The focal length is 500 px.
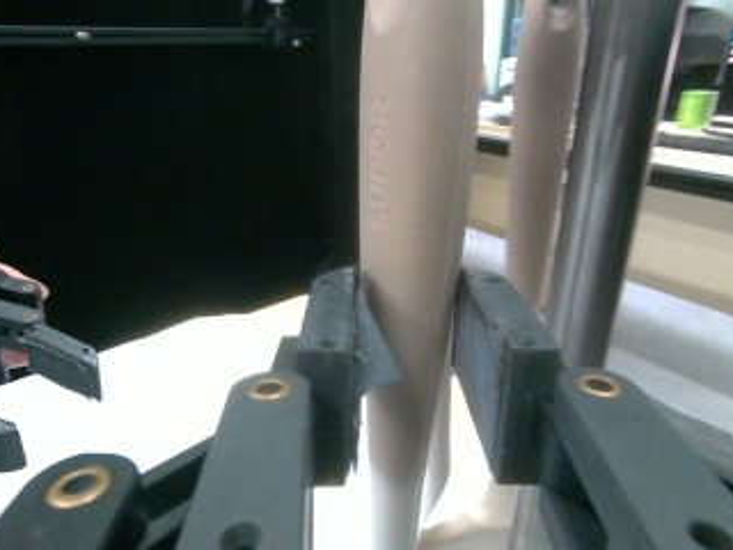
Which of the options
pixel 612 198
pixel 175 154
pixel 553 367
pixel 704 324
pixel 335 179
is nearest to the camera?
pixel 553 367

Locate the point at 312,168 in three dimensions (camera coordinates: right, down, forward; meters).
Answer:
(-0.178, -0.353, 1.648)

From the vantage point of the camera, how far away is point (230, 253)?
5.079ft

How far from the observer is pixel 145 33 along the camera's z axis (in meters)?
1.210

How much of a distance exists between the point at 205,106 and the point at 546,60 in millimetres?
1364

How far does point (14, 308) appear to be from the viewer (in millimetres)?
223

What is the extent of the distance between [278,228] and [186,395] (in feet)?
3.660

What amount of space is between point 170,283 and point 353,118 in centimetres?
74.2

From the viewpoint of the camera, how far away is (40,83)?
1.095 meters

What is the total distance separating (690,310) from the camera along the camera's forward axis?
2071mm

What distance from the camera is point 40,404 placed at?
0.546 meters

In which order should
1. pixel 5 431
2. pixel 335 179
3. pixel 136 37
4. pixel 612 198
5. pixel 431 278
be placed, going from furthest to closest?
pixel 335 179 > pixel 136 37 > pixel 5 431 > pixel 612 198 > pixel 431 278

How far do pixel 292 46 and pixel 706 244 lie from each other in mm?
1308

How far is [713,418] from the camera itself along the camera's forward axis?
1492 millimetres

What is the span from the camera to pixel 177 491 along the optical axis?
0.207 ft

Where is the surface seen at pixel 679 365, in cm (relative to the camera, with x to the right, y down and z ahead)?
(108.6, 31.5, 172.5)

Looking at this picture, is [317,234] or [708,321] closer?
[317,234]

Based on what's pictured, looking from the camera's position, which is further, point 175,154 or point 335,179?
point 335,179

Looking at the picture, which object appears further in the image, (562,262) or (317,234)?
(317,234)

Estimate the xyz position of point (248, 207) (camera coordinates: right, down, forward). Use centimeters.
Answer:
(-36.6, -21.0, 154.3)

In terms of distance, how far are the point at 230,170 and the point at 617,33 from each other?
4.782 feet

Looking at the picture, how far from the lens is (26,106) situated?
42.88 inches

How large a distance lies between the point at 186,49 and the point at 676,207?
1.412 metres
